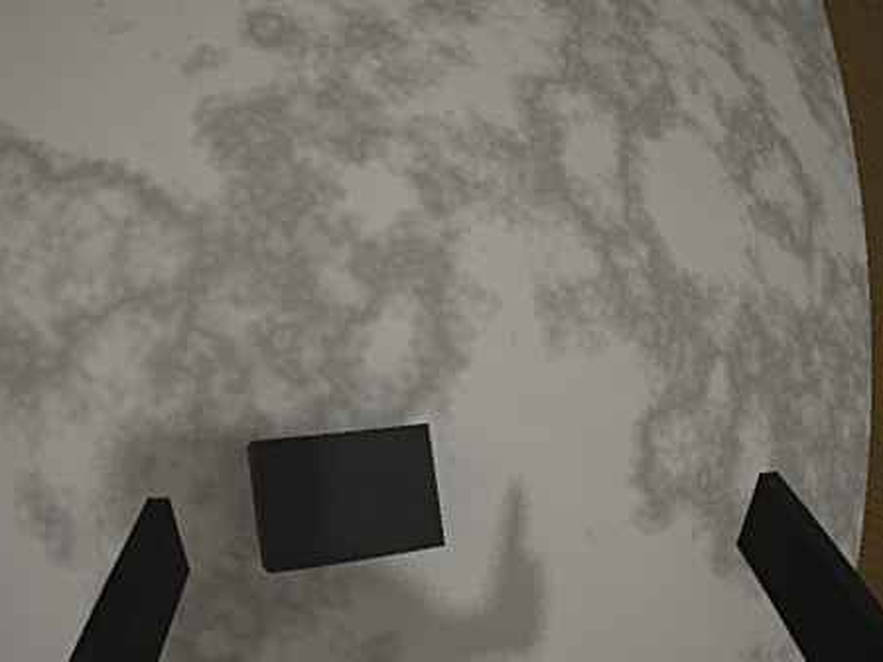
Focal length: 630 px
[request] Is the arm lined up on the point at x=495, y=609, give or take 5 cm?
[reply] No.
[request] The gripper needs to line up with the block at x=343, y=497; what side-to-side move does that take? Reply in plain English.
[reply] Measured left/right from the fingertips, the block at x=343, y=497 sits 2.8 cm to the left.
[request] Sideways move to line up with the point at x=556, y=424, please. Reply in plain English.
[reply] To line the gripper up with the point at x=556, y=424, it needs to move 4.8 cm to the right.
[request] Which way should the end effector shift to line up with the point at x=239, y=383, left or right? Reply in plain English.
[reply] Aligning the TCP with the point at x=239, y=383 requires a shift to the left.
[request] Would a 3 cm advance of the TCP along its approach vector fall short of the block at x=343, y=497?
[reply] Yes.
